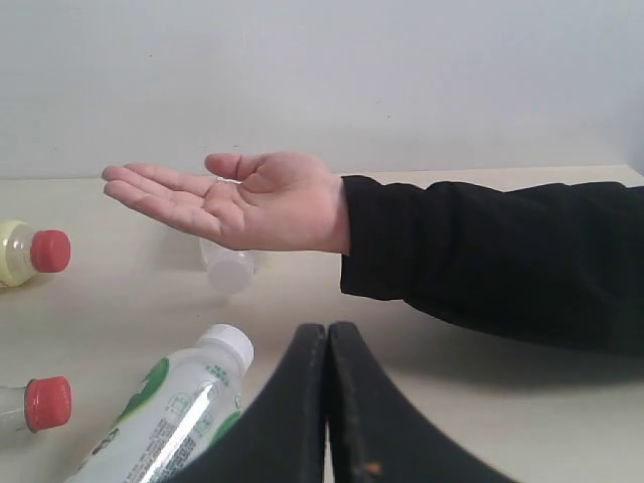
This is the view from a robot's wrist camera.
Determine the left-right offset of the bottle at [30, 252] from the fingertips.
A) right: 0.266 m
B) left: 0.266 m

B

To get my fingers lined up with the black sleeve at [539, 264], which way and how far do I move sideways?
A) left: 0.137 m
B) right: 0.137 m

B

Find the distance between the bottle at [30, 252] and the camera.
A) 0.463 m
B) 0.221 m
C) 0.320 m

A

Determine the axial distance between the fingertips and the black sleeve at [539, 264].
A) 0.098 m
B) 0.180 m

B

